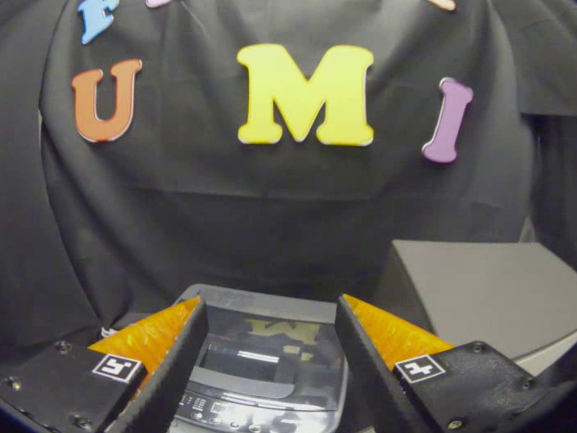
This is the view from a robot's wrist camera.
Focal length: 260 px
Depth-wise, the spot at (272,192) or the spot at (292,124): which comes first? Answer in a sentence.
Answer:
The nearer to the camera, of the spot at (272,192) and the spot at (292,124), is the spot at (292,124).
Check whether the distance from the camera to the spot at (280,35) is below 17 cm.
Answer:
no
what's the real distance the spot at (447,209) to the spot at (280,35)
Answer in a sentence.
Answer:
As the crow flies, the spot at (447,209) to the spot at (280,35) is 41.7 cm.
State how much farther from the camera the spot at (447,209) is than the spot at (284,79). Answer in a sentence.
Answer:
From the viewpoint, the spot at (447,209) is farther than the spot at (284,79) by approximately 8.7 cm.
Could you estimate how far the spot at (283,110) is from the camera? Answer in a sentence.
Answer:
From where the picture was taken, the spot at (283,110) is about 33.4 cm away.
Say whether the spot at (453,66) is located less than 10 cm from the camera that shot this.
Answer:
no
